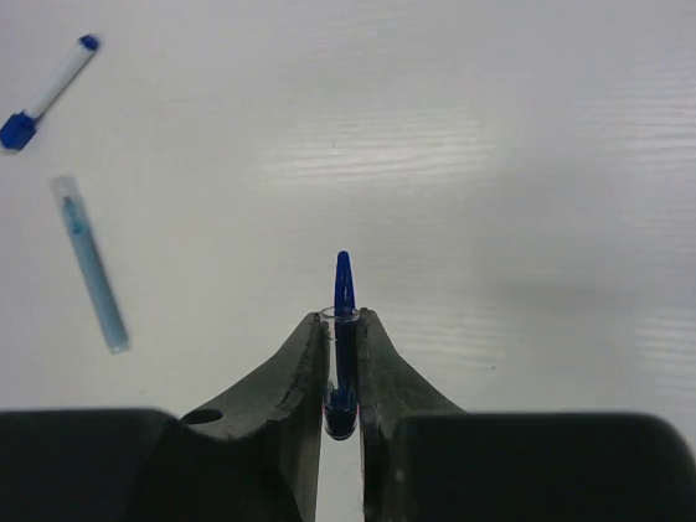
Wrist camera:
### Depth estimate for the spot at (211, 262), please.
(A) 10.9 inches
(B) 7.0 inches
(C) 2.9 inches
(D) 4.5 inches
A

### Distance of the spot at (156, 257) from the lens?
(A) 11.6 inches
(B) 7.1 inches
A

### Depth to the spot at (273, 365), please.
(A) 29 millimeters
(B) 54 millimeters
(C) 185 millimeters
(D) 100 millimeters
D

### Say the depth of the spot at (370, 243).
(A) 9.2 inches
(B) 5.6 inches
A

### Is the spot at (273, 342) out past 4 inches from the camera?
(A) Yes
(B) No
A

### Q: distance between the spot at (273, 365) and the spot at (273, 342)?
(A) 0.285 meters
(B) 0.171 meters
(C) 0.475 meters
B

